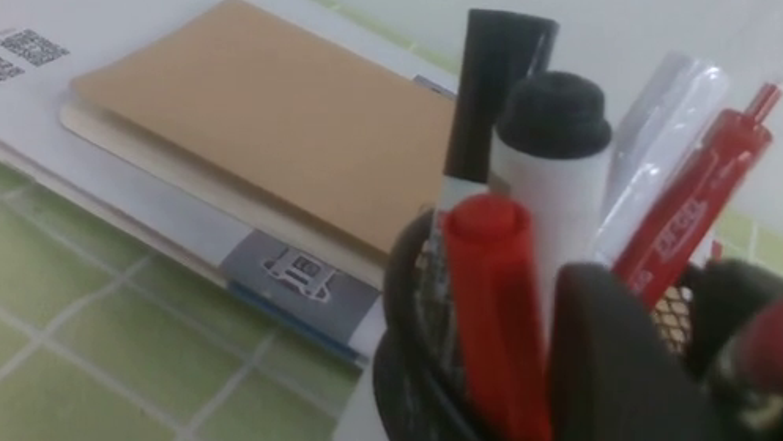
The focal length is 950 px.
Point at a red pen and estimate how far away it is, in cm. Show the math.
Pixel: (689, 208)
Edges: (679, 173), (726, 205)
Apparent span = sqrt((726 - 679)^2 + (205 - 173)^2) = 57 px
Real span: about 1.1 cm
Depth = focal length * real span / apparent span = 950 * 1.1 / 57 = 18.3 cm
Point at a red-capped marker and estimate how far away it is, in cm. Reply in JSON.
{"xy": [492, 314], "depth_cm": 13.0}
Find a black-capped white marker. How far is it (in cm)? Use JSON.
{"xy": [552, 156], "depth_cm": 13.3}
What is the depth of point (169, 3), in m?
0.414
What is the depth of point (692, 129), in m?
0.191
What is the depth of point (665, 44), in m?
0.459
